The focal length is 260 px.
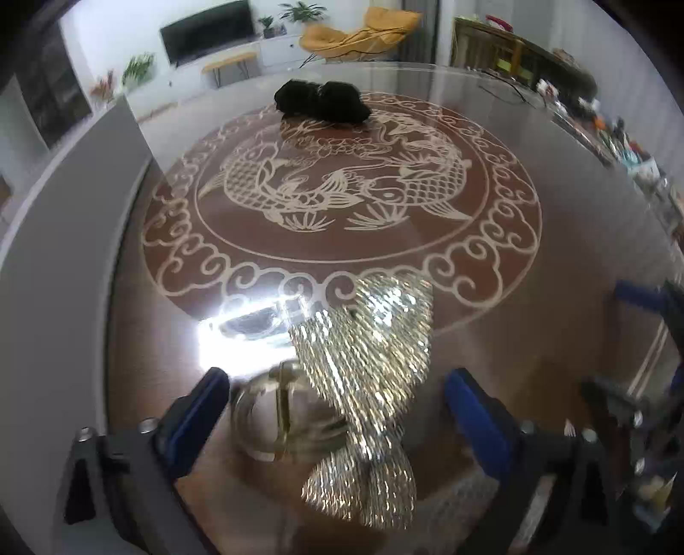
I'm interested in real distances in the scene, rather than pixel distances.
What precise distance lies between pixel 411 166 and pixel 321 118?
110 millimetres

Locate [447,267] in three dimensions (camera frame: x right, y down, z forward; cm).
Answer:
(6.7, -1.7, 14.7)

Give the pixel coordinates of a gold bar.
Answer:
(282, 419)

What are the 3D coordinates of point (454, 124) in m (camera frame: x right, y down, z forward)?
(0.136, -0.196, 0.231)

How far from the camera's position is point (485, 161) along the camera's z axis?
7.76 inches

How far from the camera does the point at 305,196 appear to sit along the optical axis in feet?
0.581

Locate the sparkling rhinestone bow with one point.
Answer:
(364, 367)

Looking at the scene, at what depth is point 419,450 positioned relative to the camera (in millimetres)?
106

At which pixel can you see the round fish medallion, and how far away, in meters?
(342, 188), 0.178 meters

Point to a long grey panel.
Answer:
(56,265)

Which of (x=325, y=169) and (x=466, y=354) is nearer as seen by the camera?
(x=466, y=354)

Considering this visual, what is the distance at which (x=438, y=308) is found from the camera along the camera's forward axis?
136 millimetres

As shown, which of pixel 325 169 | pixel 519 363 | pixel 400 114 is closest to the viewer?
pixel 519 363

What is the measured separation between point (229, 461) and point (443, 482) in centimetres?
10.9

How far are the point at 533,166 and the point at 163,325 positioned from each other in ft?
1.242

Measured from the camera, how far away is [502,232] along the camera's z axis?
0.521 ft

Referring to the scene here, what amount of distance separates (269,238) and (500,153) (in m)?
0.251

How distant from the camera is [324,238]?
0.160 metres

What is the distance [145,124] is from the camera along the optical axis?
347mm

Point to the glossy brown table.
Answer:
[577,299]

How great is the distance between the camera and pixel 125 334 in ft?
0.468

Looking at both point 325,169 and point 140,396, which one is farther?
point 325,169
